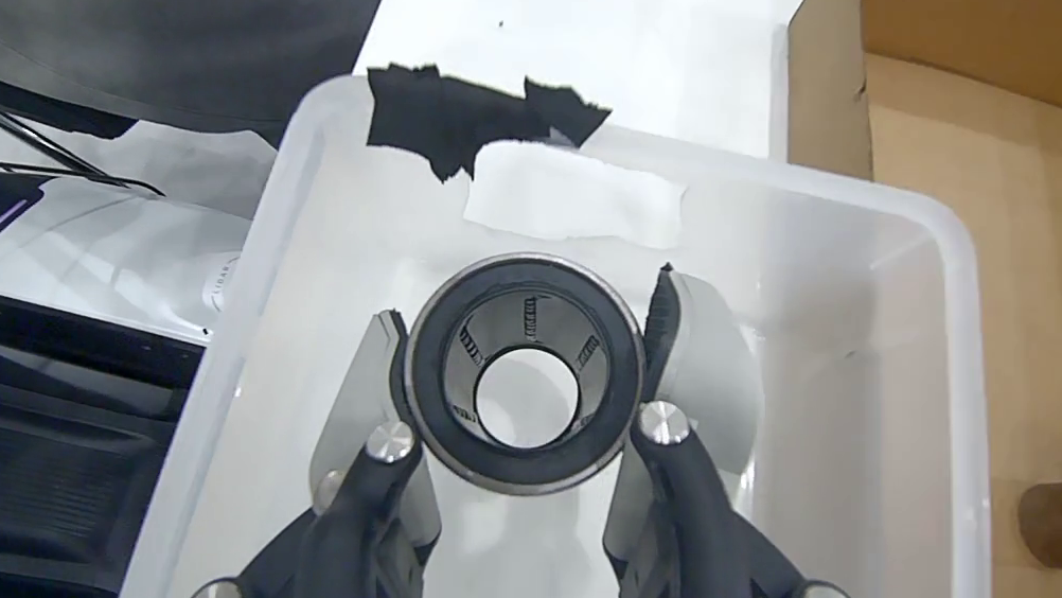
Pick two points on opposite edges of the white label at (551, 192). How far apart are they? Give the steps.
Actual span ≈ 7.1 cm
Edges: (470, 182), (680, 209)
Apparent span = √((680 - 470)² + (209 - 182)²) = 212 px
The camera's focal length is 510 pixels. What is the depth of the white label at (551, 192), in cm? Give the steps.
Distance from the camera = focal length × actual span / apparent span = 510 × 7.1 / 212 = 17.1 cm
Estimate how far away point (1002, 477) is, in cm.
22.0
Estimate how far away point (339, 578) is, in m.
0.067
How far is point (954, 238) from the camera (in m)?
0.142
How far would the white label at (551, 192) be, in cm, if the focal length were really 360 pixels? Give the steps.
Distance from the camera = focal length × actual span / apparent span = 360 × 7.1 / 212 = 12.1 cm
